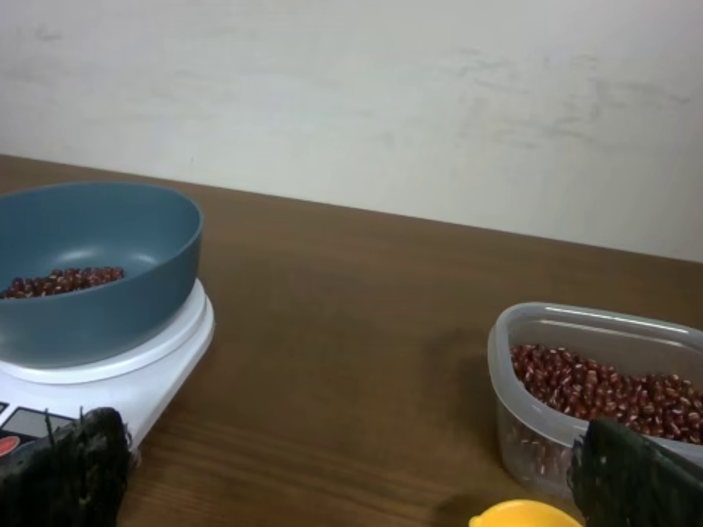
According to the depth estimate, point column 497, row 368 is 27 cm from the camera.
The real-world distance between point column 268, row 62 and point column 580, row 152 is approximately 39 cm.
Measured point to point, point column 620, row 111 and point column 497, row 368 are 41 cm apart.
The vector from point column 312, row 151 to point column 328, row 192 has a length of 6 cm.
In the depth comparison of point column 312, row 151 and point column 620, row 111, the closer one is point column 620, row 111.
